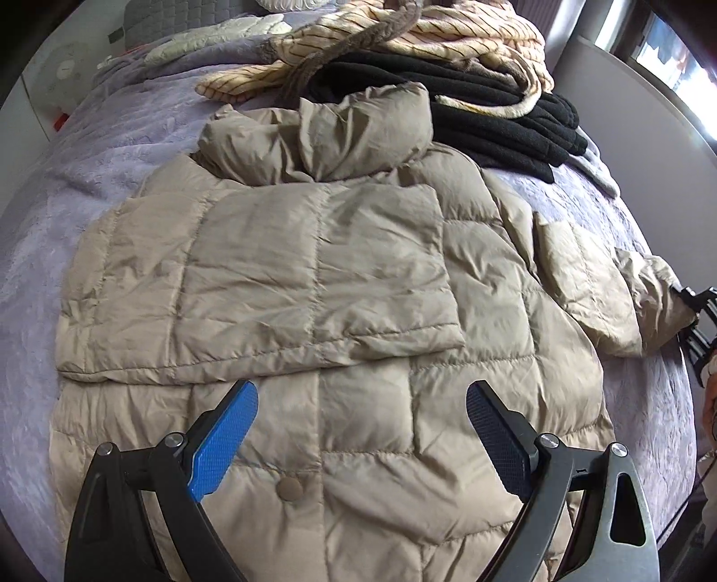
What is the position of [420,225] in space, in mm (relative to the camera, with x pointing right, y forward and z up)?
(47, 207, 60)

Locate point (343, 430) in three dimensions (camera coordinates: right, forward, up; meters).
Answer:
(-0.010, 0.152, -0.075)

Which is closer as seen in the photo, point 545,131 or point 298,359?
point 298,359

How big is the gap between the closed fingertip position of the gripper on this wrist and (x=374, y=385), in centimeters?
3.7

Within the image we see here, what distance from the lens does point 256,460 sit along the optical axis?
0.138 metres

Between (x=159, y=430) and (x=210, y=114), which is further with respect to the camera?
(x=210, y=114)

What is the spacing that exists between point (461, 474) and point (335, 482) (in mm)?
76

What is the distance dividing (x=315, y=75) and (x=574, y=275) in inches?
15.27

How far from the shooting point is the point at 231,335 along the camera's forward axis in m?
0.157

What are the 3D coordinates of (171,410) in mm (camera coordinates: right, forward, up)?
(-128, 145, -73)

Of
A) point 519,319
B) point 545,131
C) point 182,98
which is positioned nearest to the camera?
point 519,319

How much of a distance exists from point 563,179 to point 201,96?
696mm

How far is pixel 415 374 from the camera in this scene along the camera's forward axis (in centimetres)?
17.1

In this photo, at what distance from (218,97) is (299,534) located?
0.589 meters

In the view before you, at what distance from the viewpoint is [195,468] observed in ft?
0.186

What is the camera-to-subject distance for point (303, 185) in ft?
0.685

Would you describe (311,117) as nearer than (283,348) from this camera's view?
No

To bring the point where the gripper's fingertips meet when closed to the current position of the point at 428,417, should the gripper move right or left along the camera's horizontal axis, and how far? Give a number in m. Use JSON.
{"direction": "right", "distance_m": 0.042}

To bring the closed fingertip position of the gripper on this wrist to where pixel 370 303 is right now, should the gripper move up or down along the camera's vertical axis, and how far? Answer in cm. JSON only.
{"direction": "up", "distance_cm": 3.4}

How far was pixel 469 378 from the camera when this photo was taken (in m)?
0.171

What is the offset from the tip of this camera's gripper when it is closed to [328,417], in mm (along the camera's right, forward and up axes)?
(-19, 23, -33)

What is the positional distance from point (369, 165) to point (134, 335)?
236 millimetres

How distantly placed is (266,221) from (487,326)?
0.181 m

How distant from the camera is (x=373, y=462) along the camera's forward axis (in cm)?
14.7

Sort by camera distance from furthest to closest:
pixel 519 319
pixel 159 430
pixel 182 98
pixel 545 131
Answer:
pixel 182 98 → pixel 545 131 → pixel 519 319 → pixel 159 430

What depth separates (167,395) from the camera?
0.149 m

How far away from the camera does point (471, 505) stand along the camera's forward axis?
125 millimetres
